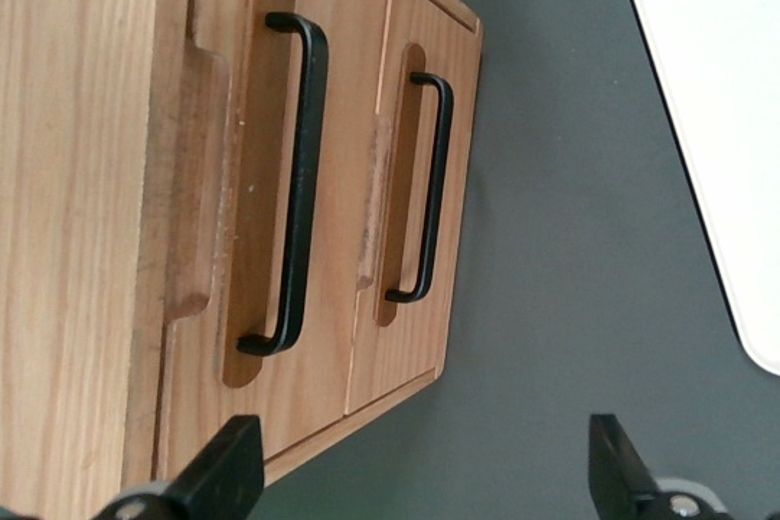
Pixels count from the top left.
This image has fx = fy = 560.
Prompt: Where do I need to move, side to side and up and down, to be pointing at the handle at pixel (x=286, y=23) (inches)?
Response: 2.8 to the left and 5.5 up

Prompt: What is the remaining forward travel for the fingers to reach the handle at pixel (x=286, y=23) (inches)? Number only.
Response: 5.0

